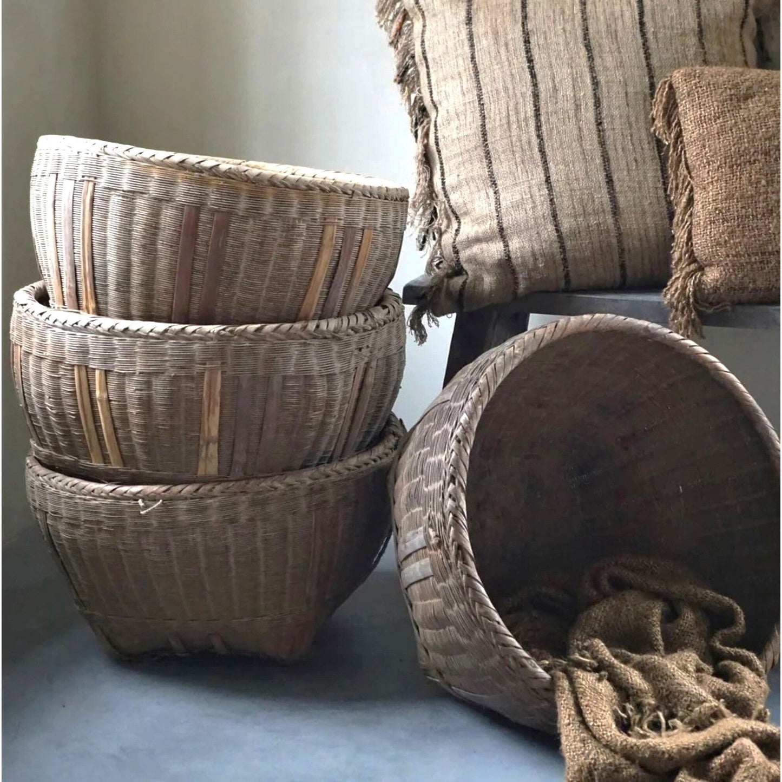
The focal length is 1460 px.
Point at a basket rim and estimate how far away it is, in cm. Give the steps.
Pixel: (210, 330)
Edges: (13, 311), (401, 317)
Span in the image = √((401 - 13)² + (317 - 311)²) = 388 px
Real span ≈ 43.0 cm
Distance = focal length × real span / span in the image = 1460 × 43.0 / 388 = 161.8 cm
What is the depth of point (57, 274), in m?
1.626
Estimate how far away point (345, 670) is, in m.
1.753
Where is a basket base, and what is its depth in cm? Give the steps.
Pixel: (207, 636)
Edges: (94, 631), (314, 636)
Span in the image = √((314 - 94)² + (636 - 631)²) = 220 px
Real span ≈ 26.1 cm
Distance = focal length × real span / span in the image = 1460 × 26.1 / 220 = 173.2 cm
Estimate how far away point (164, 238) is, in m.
1.555
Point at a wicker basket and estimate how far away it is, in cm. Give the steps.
Pixel: (202, 393)
Edges: (20, 393), (399, 386)
Span in the image = √((399 - 20)² + (393 - 386)²) = 379 px
Real span ≈ 42.2 cm
Distance = focal length × real span / span in the image = 1460 × 42.2 / 379 = 162.6 cm
